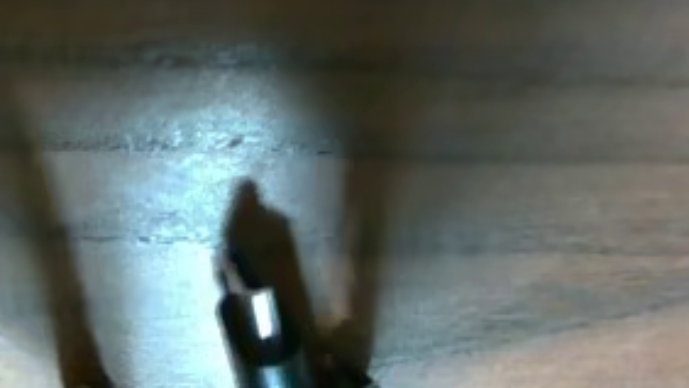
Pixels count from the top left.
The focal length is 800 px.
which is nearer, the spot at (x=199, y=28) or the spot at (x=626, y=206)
spot at (x=199, y=28)
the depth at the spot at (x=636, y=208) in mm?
86
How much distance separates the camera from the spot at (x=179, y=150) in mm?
71
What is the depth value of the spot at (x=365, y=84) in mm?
69
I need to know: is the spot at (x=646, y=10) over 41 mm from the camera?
yep
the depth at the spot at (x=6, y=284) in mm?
78
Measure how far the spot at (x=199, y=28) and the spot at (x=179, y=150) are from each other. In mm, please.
13
